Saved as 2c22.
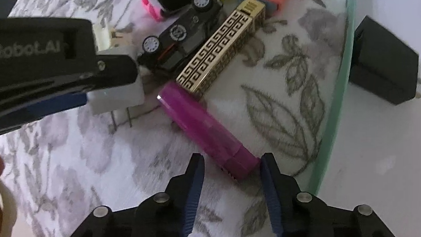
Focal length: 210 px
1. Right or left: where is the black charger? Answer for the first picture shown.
Right.
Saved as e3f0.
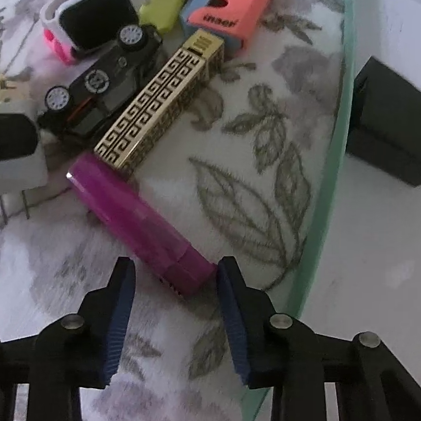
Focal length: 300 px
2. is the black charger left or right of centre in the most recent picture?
Right.
